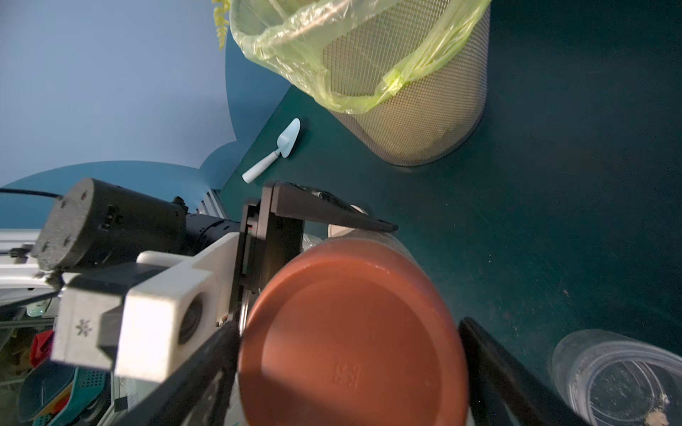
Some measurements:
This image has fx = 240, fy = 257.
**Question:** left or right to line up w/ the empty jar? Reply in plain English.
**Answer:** The answer is right.

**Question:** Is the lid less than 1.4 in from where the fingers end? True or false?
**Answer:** True

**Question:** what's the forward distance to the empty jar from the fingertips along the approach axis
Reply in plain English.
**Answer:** The empty jar: 3 in.

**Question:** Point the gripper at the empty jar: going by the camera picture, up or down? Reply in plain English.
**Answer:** The answer is down.

